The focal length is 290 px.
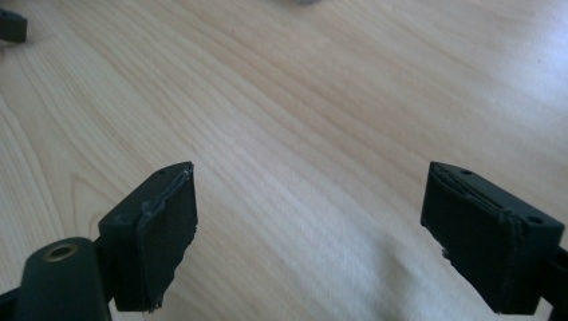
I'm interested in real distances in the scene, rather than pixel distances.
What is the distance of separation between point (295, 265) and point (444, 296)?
0.060 m

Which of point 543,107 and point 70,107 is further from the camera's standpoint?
point 70,107

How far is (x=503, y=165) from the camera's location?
0.141 m

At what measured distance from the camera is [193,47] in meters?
0.208

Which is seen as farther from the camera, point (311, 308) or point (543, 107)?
point (543, 107)

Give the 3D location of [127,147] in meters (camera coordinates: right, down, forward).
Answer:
(-0.089, -0.007, 0.165)

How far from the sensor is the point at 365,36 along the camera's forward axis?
19.9cm

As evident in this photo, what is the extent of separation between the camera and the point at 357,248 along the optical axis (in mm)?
126

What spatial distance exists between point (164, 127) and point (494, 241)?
0.162 meters

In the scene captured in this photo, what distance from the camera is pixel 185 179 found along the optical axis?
0.086 metres

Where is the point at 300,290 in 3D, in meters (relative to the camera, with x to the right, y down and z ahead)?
(0.007, 0.054, 0.119)

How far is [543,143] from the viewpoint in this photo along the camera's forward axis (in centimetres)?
14.6

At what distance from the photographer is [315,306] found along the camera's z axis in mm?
116

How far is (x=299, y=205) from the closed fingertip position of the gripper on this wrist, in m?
0.030

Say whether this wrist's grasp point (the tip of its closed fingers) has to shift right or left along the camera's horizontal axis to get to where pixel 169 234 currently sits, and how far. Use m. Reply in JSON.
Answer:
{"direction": "left", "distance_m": 0.038}

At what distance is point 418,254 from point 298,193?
0.193 feet

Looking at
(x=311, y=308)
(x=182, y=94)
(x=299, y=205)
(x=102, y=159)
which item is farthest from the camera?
(x=182, y=94)

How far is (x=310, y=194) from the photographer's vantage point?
14.1cm

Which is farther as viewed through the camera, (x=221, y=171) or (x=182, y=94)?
(x=182, y=94)

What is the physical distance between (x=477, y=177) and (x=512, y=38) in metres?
0.164

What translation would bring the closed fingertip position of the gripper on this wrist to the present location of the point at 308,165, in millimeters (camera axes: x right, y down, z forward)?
(4, -4, 37)

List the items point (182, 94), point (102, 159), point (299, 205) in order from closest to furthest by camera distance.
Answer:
point (299, 205) < point (102, 159) < point (182, 94)

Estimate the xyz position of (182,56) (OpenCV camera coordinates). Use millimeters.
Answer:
(-70, -73, 203)

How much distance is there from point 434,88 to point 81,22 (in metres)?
0.274

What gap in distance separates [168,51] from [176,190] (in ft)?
0.536

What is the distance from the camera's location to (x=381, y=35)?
0.199 meters

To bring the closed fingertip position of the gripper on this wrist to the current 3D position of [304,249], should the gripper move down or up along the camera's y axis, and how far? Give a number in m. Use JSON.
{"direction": "down", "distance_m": 0.033}
